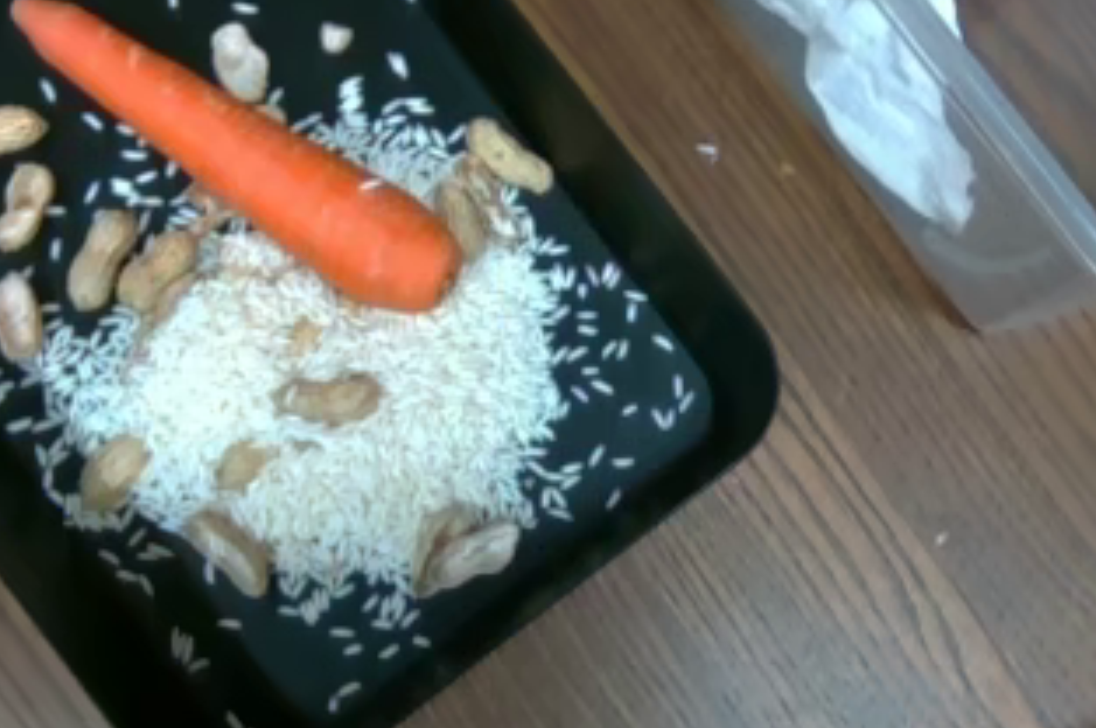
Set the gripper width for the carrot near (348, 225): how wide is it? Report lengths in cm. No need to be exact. 2 cm.
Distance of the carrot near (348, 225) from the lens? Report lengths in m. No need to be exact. 0.29 m.
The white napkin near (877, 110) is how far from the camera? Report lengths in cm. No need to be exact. 32 cm.
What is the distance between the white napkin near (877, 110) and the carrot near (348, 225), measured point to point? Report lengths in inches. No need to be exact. 6 in.
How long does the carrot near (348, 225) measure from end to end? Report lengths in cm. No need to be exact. 13 cm.
